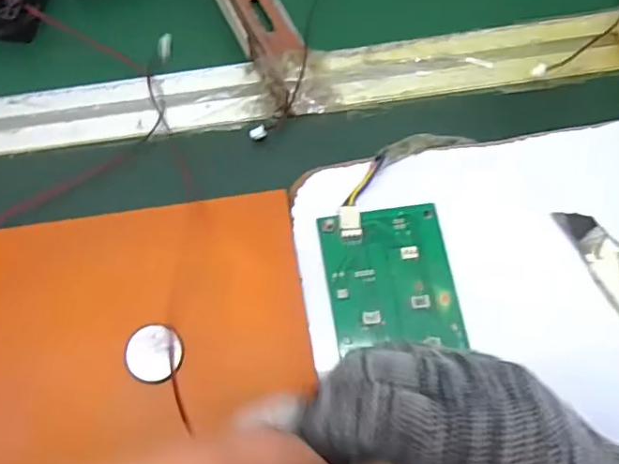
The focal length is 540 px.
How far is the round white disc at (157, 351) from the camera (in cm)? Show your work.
Edges: (154, 324), (154, 385)
True span ~ 3.1 cm
Apparent span = 385 - 324 = 61 px
Distance = focal length * true span / apparent span = 540 * 3.1 / 61 = 27.4 cm
